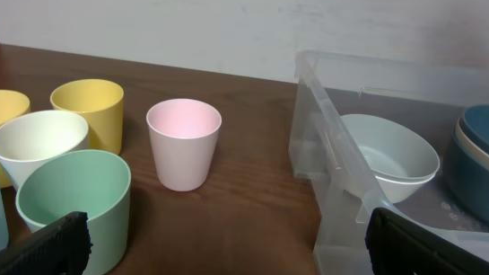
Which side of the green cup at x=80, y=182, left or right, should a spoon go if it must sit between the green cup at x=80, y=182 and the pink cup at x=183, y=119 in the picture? right
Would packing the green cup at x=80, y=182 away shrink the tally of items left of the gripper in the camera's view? yes
